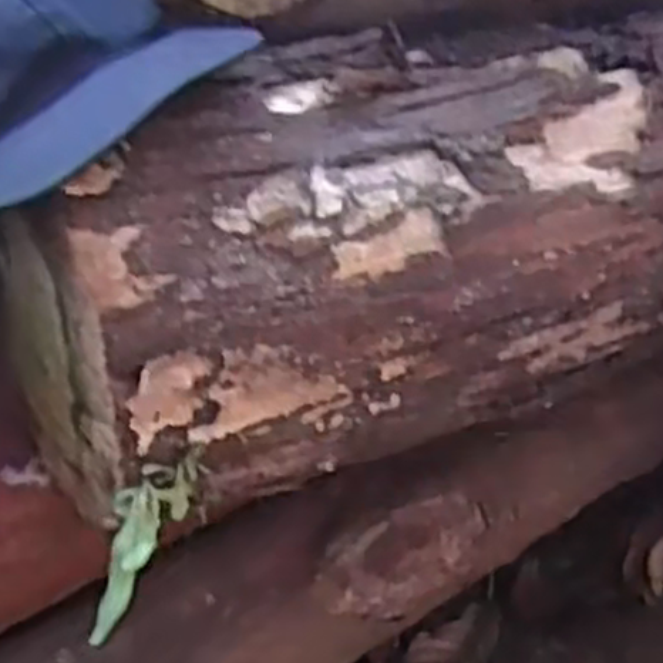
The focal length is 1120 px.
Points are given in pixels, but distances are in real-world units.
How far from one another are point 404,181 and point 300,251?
0.257 ft

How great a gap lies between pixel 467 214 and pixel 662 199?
14.7cm

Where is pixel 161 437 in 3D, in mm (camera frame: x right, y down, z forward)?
(-80, 50, 541)

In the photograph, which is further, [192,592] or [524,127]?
[192,592]

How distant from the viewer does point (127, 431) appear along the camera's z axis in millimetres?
535

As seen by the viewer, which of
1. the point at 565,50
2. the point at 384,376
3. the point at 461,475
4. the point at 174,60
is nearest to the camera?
the point at 174,60

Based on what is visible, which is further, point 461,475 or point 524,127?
point 461,475

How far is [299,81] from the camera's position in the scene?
2.022 feet

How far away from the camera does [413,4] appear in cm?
70.6

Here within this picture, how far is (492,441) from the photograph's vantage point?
2.795 feet

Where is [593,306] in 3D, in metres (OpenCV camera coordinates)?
(0.157, -0.015, 0.657)

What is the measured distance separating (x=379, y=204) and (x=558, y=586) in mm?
582

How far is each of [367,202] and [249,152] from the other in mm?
65

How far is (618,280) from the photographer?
66.1cm

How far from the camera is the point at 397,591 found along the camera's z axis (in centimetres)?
80.3

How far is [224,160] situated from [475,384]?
19.4cm

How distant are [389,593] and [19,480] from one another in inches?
10.57

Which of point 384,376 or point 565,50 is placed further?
point 565,50

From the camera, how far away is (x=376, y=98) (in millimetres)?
628

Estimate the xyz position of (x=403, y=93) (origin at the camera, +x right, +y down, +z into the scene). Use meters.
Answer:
(0.041, -0.137, 0.640)

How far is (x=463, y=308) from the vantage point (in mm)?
611

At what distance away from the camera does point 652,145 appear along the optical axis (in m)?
0.69

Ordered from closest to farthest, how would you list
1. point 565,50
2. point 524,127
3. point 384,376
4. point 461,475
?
1. point 384,376
2. point 524,127
3. point 565,50
4. point 461,475
